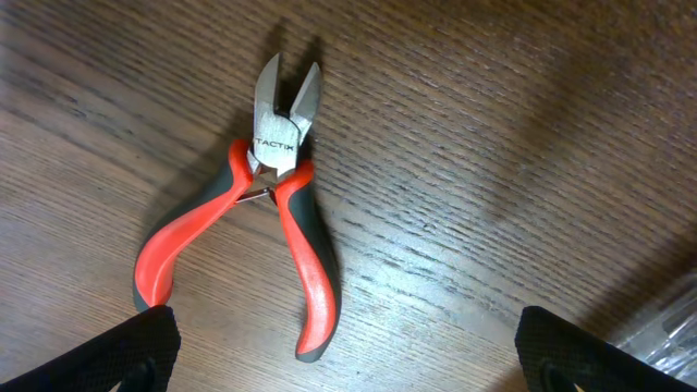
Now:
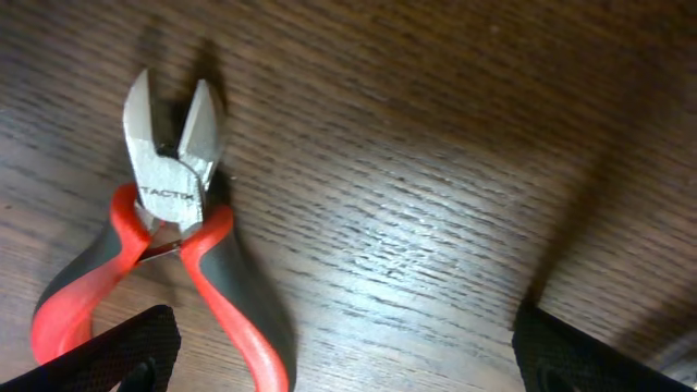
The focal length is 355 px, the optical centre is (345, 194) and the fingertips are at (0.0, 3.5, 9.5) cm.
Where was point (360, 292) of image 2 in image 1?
[400, 243]
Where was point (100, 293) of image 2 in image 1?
[201, 228]
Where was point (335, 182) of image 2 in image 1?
[393, 147]
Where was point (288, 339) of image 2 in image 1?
[336, 283]
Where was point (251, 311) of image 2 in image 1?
[317, 248]
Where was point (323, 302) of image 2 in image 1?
[369, 251]
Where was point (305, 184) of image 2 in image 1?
[370, 148]
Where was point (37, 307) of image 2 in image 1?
[142, 244]
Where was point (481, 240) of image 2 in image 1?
[499, 201]
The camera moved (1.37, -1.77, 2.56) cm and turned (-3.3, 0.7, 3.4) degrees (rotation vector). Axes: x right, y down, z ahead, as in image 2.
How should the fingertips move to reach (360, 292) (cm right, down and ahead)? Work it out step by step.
Match in image 1: (400, 243)
Lens distortion: small
With the camera's turn undone = (400, 243) rotated by (3.3, -0.7, -3.4) degrees = (397, 219)
Disparity in y = 219 - 292 = -73 px
Pixels from centre = 219 - 194 = 25 px
Depth = (focal length · move down - pixels from centre · move ahead) / disparity = (355 · (-1.77) - 25 · 2.56) / (-73) = (-628.35 - 64) / (-73) = -692.35 / (-73) = 9.5 cm
Right of the camera = (x - centre x) · depth / focal length = (360 - 345) · 9.5 / 355 = 0.4 cm
Down from the camera = (y - centre y) · depth / focal length = (292 - 194) · 9.5 / 355 = 2.6 cm
Offset = (right, down, depth) - fingertips = (0.4, 2.6, 9.5) - (0.0, 3.5, 9.5) = (0.4, -0.9, 0.0) cm
Between the fingers? yes
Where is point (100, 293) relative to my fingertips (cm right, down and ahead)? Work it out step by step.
Match in image 1: (201, 228)
Lens distortion: small
With the camera's turn undone = (201, 228) rotated by (3.3, -0.7, -3.4) degrees = (198, 216)
Disparity in x = 198 - 100 = 98 px
Pixels from centre = 198 - 345 = -147 px
Depth = (focal length · move right - pixels from centre · move ahead) / disparity = (355 · 1.37 - (-147) · 2.56) / 98 = (486.35 - (-376.32)) / 98 = 862.67 / 98 = 8.8 cm
Right of the camera = (x - centre x) · depth / focal length = (100 - 345) · 8.8 / 355 = -6.1 cm
Down from the camera = (y - centre y) · depth / focal length = (293 - 194) · 8.8 / 355 = 2.5 cm
Offset = (right, down, depth) - fingertips = (-6.1, 2.5, 8.8) - (0.0, 3.5, 9.5) = (-6.1, -1.0, -0.7) cm
Between the fingers? no
